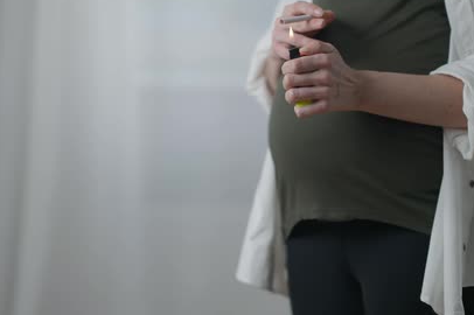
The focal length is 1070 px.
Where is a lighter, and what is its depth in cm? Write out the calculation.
Location: (293, 56)
Edges: (290, 26), (304, 105)
Apparent size = √((304 - 290)² + (105 - 26)²) = 80 px
Real size ≈ 11.5 cm
Depth = focal length × real size / apparent size = 1070 × 11.5 / 80 = 153.8 cm
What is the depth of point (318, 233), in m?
1.64
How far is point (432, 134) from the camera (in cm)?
156.8
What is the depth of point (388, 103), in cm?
150.0
